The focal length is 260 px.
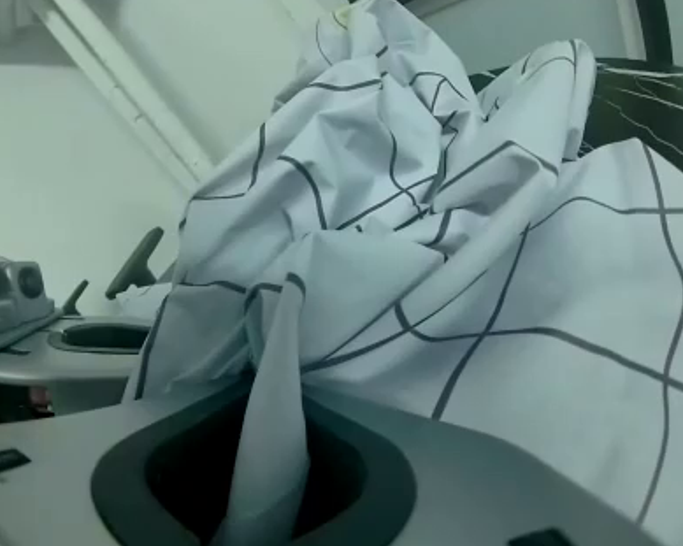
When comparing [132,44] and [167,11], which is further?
[132,44]

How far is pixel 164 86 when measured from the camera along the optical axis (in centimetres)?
76.9

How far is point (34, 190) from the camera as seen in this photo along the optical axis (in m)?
0.573

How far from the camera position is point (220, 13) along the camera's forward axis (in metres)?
0.513

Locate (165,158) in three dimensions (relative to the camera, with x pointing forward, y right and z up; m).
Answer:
(0.828, -0.680, 0.453)

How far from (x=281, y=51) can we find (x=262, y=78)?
11.8 centimetres

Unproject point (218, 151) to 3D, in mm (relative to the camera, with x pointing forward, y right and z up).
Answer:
(1005, -527, 541)

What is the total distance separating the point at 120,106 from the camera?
643 mm

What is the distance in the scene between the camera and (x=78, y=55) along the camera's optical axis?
463 mm

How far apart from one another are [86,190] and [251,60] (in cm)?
90.6

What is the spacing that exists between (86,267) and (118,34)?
1.045m

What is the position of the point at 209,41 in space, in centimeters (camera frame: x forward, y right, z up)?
(59.5, -38.5, 76.3)

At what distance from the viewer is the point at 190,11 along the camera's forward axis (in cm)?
50.6

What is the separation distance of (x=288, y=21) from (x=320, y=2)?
0.106 metres

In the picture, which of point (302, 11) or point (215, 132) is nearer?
point (302, 11)

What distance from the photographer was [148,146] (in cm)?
78.4

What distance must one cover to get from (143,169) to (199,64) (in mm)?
609

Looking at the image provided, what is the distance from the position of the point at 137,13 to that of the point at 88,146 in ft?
2.073

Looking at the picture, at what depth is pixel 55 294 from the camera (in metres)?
0.680

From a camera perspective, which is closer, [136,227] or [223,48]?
[223,48]

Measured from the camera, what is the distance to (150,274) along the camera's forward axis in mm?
526
